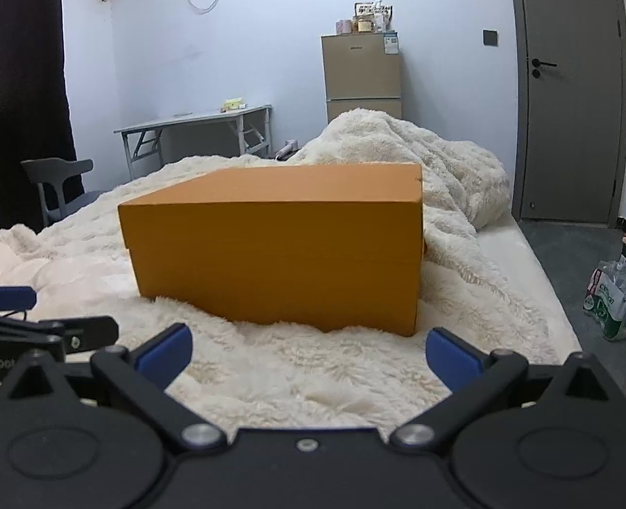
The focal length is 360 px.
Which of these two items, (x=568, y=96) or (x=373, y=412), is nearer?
(x=373, y=412)

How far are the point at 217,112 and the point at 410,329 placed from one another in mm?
1842

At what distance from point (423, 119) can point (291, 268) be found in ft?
5.52

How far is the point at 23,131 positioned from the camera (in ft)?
4.34

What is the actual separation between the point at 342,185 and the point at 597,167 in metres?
1.92

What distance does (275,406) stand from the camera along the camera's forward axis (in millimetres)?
176

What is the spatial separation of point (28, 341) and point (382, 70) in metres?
1.52

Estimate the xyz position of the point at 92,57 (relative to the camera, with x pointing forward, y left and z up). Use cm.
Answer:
(176.7, 141.8, 125.2)

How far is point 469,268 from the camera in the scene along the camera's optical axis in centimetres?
35.6

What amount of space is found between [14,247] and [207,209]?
70.3 centimetres

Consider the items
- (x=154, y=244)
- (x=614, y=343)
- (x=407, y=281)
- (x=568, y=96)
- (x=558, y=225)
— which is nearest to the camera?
(x=407, y=281)

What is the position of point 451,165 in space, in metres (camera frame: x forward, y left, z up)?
(0.718, -0.294, 0.186)

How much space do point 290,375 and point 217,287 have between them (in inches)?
4.24

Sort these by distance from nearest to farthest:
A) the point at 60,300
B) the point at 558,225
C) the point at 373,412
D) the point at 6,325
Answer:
the point at 6,325 < the point at 373,412 < the point at 60,300 < the point at 558,225

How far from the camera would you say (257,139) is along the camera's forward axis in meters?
1.85

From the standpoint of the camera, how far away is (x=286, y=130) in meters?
1.90

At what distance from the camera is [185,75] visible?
1905mm

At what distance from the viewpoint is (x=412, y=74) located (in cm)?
160.2

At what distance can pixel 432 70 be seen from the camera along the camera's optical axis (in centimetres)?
156.4

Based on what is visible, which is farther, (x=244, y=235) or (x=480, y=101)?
(x=480, y=101)

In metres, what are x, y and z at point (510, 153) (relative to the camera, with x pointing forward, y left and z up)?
(1.618, -1.012, 0.506)

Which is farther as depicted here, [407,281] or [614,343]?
[614,343]

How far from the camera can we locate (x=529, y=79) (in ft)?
4.58
